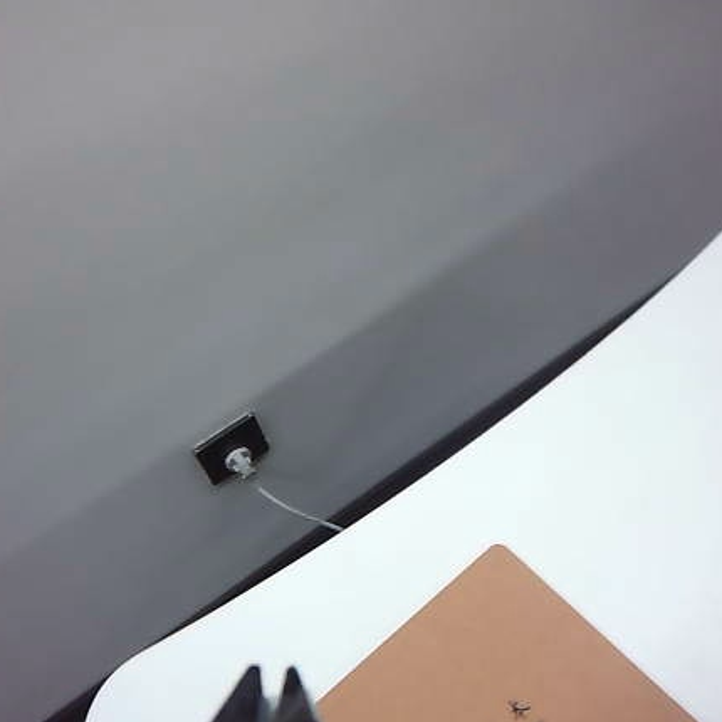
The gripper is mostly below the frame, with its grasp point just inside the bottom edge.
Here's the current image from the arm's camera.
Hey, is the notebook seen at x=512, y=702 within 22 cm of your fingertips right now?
no
